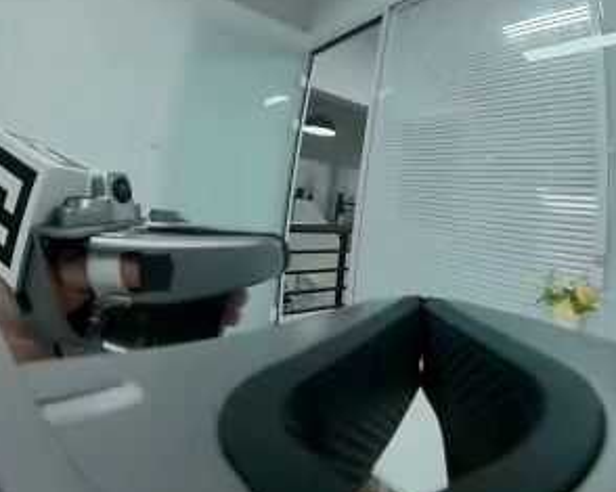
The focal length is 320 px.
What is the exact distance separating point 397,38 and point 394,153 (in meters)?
0.686

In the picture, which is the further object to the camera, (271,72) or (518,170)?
(271,72)

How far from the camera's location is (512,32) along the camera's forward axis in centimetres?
81.9

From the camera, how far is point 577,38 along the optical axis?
0.607 meters

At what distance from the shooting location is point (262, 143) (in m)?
2.288

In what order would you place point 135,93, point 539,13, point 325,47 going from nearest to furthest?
point 539,13 → point 135,93 → point 325,47

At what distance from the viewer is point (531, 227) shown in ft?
2.713

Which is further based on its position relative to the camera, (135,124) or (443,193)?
(135,124)

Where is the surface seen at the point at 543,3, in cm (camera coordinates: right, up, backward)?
(80.7, 85.2, -68.5)

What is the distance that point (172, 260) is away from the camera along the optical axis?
0.565ft

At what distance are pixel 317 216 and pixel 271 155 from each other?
0.965 m

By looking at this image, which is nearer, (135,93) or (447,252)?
(447,252)

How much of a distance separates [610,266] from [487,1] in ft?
3.837

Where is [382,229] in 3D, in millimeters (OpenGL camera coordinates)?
(334, 69, -1452)

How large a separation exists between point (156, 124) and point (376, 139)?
142.7cm

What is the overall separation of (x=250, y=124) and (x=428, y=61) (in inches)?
55.27

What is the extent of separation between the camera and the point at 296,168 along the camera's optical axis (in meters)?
2.420

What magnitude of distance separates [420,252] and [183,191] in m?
1.577

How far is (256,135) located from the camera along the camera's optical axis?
2263 millimetres

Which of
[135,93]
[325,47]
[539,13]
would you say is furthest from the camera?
[325,47]

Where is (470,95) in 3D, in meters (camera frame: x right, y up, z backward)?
(0.609, 0.569, -1.009)

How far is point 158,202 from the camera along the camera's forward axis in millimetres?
2076

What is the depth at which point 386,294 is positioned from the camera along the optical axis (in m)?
1.417
